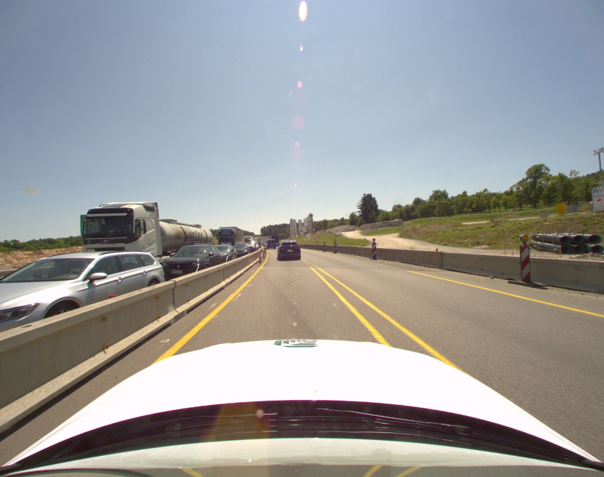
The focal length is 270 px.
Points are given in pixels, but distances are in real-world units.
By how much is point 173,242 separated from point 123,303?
14.3 meters

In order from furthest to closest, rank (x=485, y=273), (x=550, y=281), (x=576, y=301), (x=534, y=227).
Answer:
(x=534, y=227) > (x=485, y=273) > (x=550, y=281) > (x=576, y=301)

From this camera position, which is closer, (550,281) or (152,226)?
(550,281)

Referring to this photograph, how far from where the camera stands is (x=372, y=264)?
15.3 metres

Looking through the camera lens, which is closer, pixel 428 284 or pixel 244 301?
pixel 244 301

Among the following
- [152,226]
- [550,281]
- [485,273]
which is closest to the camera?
[550,281]

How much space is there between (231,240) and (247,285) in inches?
1249

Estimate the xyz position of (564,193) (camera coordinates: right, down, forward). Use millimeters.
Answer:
(68443, -11483, 72060)

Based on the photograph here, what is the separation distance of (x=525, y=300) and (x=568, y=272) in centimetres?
249

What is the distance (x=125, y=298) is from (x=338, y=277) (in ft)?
25.9

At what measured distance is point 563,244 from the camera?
21389mm

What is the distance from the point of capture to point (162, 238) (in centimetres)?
1454

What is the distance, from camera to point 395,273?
11.4 m

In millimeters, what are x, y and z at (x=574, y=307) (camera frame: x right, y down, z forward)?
(5443, 1374, 5536)

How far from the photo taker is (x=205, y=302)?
689 cm

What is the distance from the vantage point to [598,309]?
17.4 feet

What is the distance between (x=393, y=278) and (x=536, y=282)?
13.1 ft

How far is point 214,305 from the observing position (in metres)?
6.66

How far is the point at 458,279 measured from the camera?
929cm

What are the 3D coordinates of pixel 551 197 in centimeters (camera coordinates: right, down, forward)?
(7008, -1134, 7752)

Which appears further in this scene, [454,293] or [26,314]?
[454,293]

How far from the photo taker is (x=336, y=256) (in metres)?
23.9

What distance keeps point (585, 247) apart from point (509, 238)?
1019 cm
